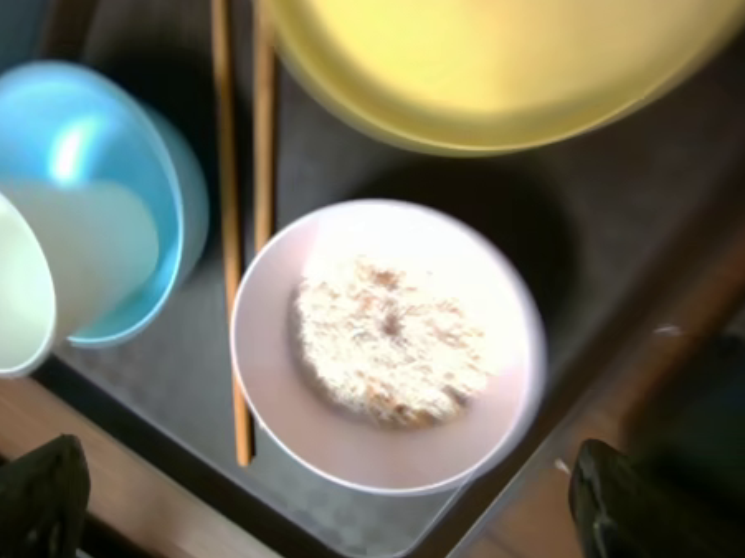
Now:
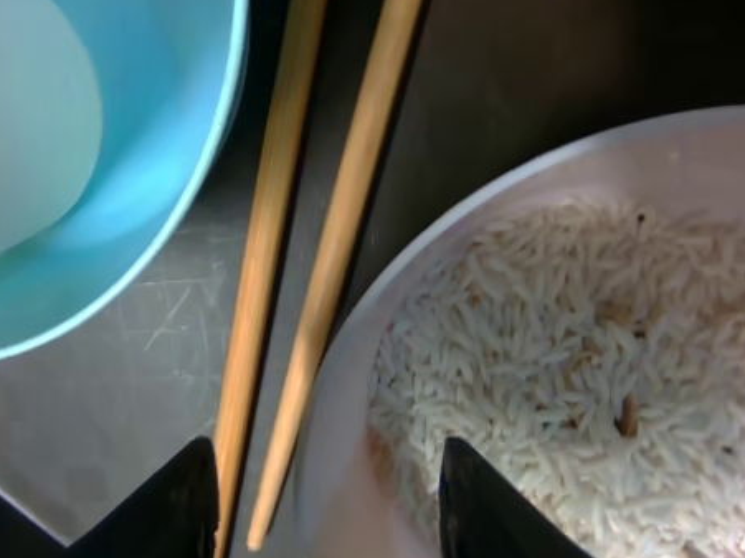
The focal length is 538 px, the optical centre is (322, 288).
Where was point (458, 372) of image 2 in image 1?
[321, 318]
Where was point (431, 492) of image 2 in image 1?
[325, 384]
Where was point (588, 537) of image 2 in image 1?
[408, 399]
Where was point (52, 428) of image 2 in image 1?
[160, 386]
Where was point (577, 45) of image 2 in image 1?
[347, 163]
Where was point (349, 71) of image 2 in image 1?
[253, 194]
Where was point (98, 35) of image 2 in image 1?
[149, 199]
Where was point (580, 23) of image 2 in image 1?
[346, 153]
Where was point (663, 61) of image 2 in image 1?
[387, 162]
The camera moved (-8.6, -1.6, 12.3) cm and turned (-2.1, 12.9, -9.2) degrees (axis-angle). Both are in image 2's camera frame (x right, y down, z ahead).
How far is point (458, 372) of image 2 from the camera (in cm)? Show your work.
In image 1: (321, 318)
Lens distortion: small
With the camera's turn undone = (321, 318) rotated by (2.1, -12.9, 9.2) degrees = (195, 288)
Parallax in x = 195 − 458 = -263 px
Pixels from centre = 195 − 322 = -127 px
Depth = (focal length × move right − pixels from centre × move ahead) / parallax = (538 × (-8.6) − (-127) × 12.3) / (-263) = (-4626.8 − (-1562.1)) / (-263) = -3064.7 / (-263) = 11.7 cm
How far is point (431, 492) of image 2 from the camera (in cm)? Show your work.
In image 1: (325, 384)
Lens distortion: small
With the camera's turn undone = (325, 384) rotated by (2.1, -12.9, 9.2) degrees = (188, 355)
Parallax in x = 188 − 431 = -243 px
Pixels from centre = 188 − 322 = -134 px
Depth = (focal length × move right − pixels from centre × move ahead) / parallax = (538 × (-8.6) − (-134) × 12.3) / (-243) = (-4626.8 − (-1648.2)) / (-243) = -2978.6 / (-243) = 12.3 cm
